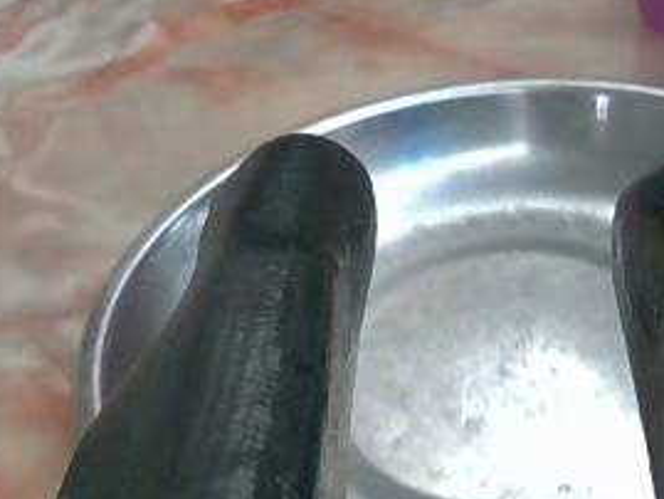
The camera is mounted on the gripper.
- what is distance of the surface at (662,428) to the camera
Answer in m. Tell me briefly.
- 0.089 metres, roughly.
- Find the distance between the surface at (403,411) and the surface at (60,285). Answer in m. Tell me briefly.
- About 0.127 metres, straight-line.
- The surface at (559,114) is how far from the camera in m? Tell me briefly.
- Maybe 0.295 metres.
